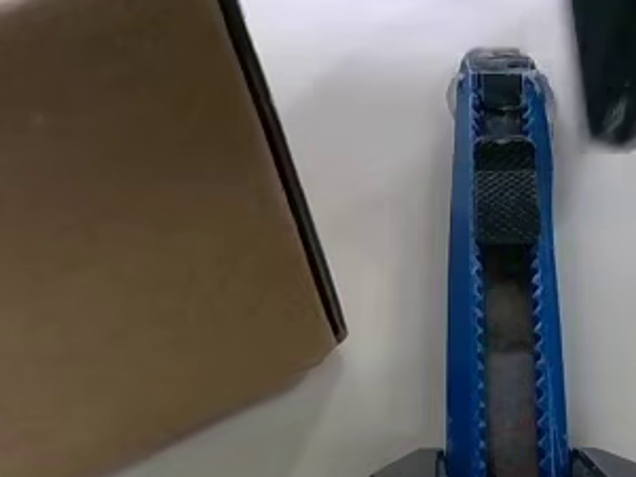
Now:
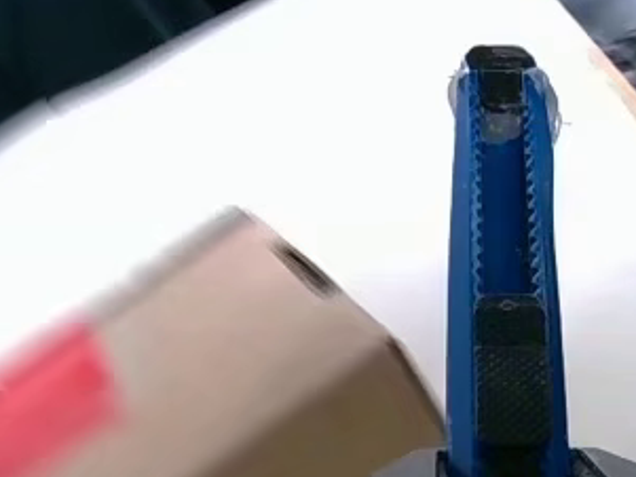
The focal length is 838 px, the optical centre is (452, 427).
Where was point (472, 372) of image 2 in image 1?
on the gripper
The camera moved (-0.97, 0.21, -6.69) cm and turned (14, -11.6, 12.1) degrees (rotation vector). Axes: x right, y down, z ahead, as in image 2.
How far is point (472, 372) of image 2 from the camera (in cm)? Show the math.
In image 1: it moves with the camera, so can't triangulate
Estimated depth ≈ 9.7 cm
